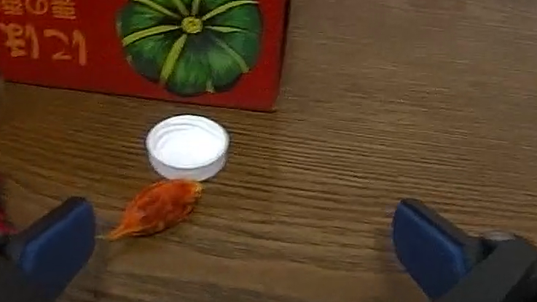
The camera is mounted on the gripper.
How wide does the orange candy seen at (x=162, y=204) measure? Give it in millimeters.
15
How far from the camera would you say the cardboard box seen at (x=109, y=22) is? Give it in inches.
8.5
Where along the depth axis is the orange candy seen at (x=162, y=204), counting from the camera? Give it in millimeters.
176
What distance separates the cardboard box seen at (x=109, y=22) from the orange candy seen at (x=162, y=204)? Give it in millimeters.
81
